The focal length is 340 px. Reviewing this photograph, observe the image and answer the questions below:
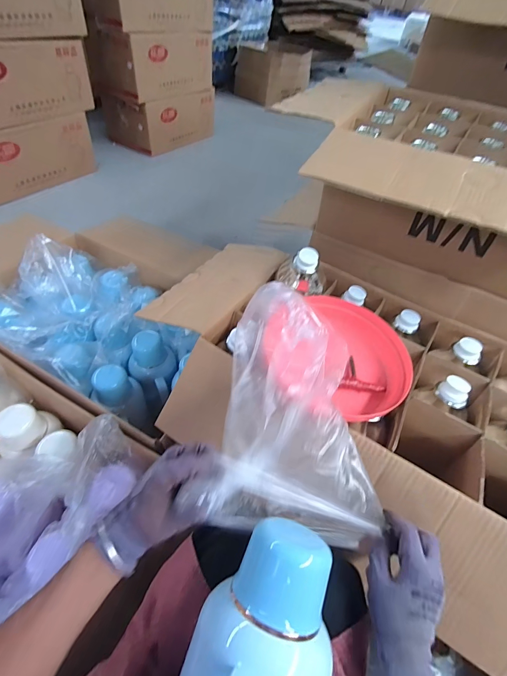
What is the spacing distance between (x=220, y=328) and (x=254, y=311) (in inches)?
6.50

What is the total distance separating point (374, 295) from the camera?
0.74m

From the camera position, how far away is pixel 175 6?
186.5cm

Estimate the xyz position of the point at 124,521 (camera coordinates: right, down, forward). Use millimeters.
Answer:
(-132, 189, 348)

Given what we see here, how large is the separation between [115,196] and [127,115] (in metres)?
0.47

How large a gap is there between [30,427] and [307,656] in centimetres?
67.9

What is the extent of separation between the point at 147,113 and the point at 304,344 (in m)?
2.22

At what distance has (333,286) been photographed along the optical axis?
0.78m

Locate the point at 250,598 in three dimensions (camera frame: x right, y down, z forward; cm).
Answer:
(-0.2, 24.0, 31.3)

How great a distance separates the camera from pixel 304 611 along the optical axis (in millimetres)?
308

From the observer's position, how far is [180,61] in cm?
203.8

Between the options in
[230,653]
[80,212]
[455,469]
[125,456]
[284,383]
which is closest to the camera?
[230,653]

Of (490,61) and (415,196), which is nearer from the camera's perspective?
(415,196)

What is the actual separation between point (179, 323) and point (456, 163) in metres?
0.59

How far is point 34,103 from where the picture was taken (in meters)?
1.60

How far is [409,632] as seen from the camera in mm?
328

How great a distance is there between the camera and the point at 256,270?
75.8cm

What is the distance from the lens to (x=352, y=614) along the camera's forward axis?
1.217ft

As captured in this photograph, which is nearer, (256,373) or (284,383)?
(284,383)

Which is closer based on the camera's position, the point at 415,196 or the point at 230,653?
the point at 230,653

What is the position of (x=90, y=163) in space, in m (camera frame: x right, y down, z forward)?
(-0.964, -1.037, 2.009)

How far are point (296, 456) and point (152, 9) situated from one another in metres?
2.41

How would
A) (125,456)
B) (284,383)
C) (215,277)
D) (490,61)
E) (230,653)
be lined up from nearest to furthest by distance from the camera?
(230,653), (284,383), (125,456), (215,277), (490,61)
